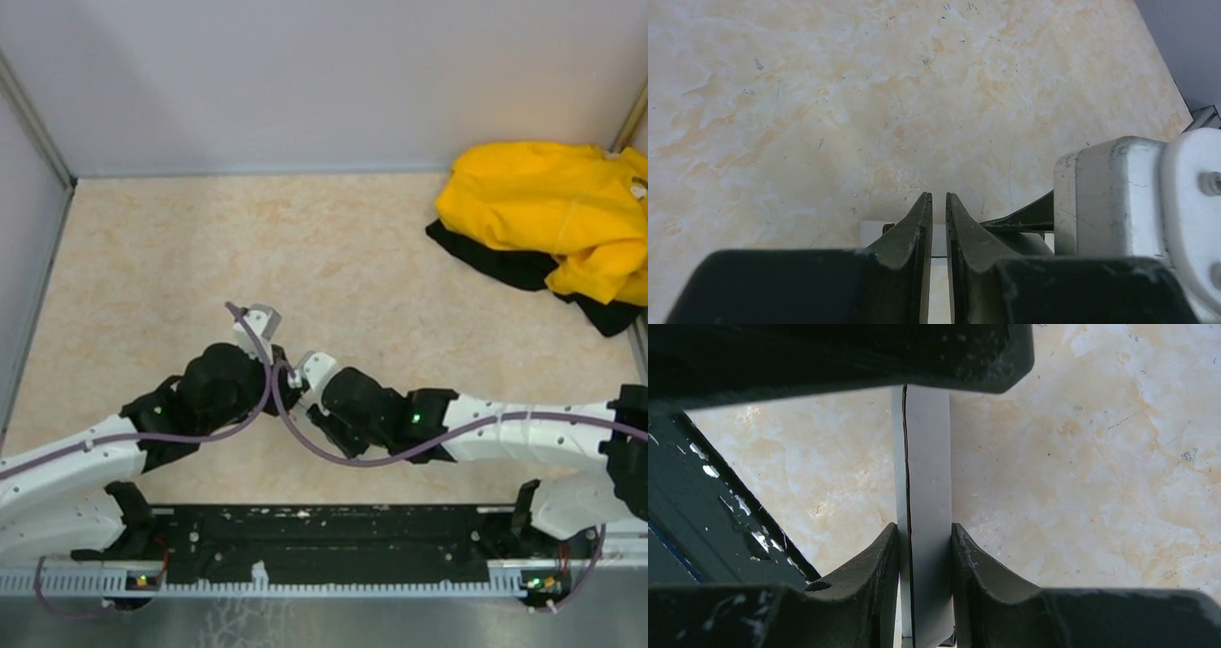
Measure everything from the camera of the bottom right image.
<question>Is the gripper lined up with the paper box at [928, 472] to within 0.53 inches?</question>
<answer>no</answer>
